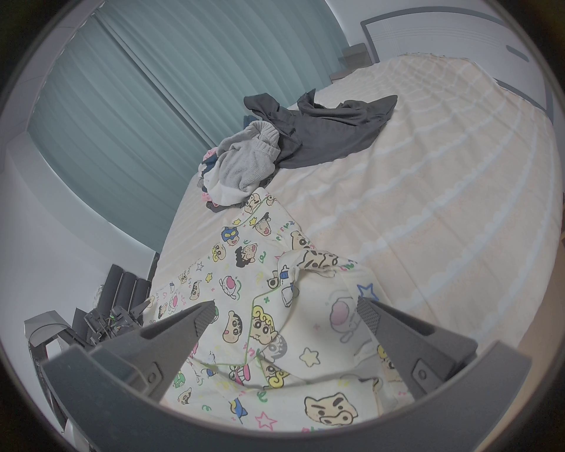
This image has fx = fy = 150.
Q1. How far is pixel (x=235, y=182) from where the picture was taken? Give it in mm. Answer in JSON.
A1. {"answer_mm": 365}

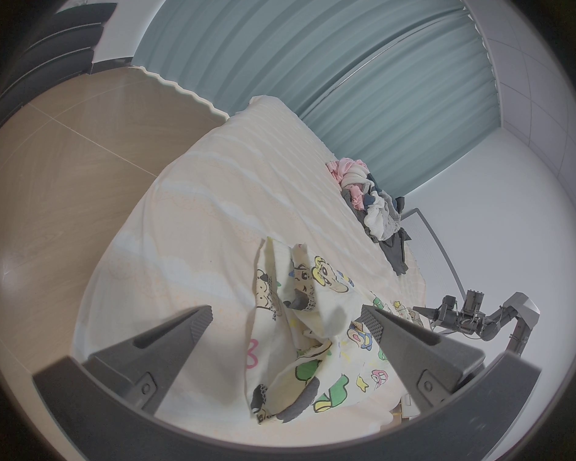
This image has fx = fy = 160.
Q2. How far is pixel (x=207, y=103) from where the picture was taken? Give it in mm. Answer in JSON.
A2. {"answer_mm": 1059}

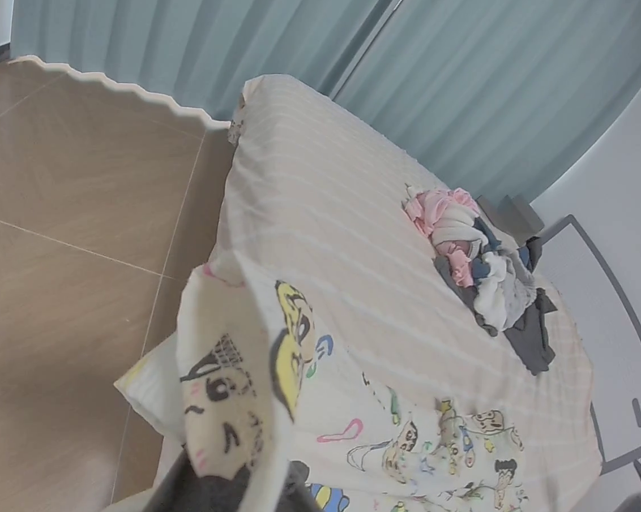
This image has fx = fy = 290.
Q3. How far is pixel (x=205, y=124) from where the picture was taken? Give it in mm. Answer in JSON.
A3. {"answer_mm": 1340}

